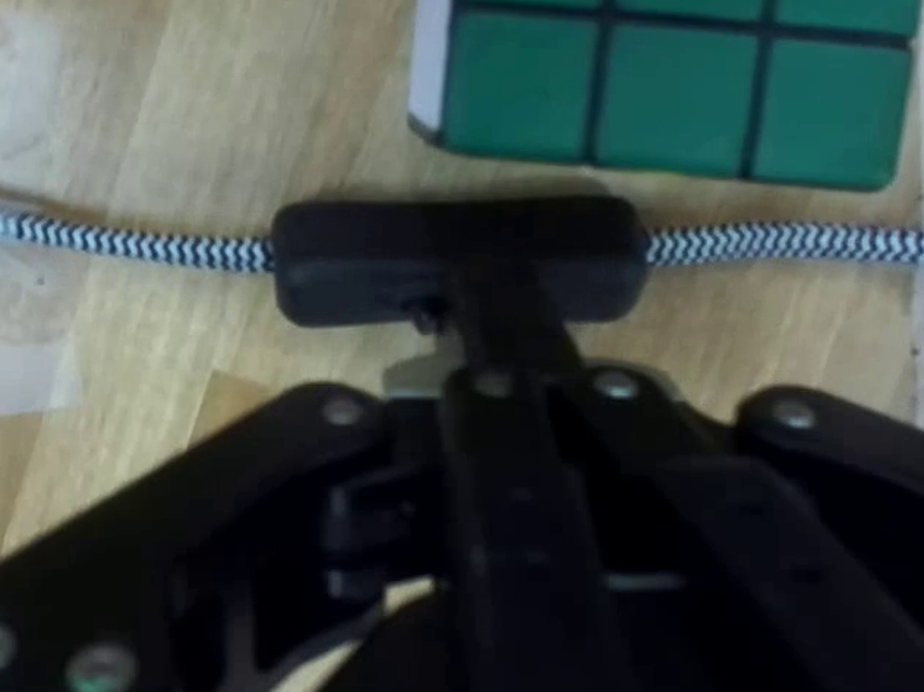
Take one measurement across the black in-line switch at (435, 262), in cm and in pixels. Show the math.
Actual span ≈ 5.9 cm
Opposite edges: (271, 265), (648, 260)
Span in pixels = sqrt((648 - 271)^2 + (265 - 260)^2) = 377 px
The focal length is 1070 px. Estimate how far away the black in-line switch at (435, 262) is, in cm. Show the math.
Distance from the camera = focal length * actual span / span in pixels = 1070 * 5.9 / 377 = 16.7 cm
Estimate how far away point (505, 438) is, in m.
0.112
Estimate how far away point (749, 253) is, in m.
0.181
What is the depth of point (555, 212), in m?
0.171
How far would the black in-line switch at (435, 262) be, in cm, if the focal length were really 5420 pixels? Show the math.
Distance from the camera = focal length * actual span / span in pixels = 5420 * 5.9 / 377 = 84.8 cm
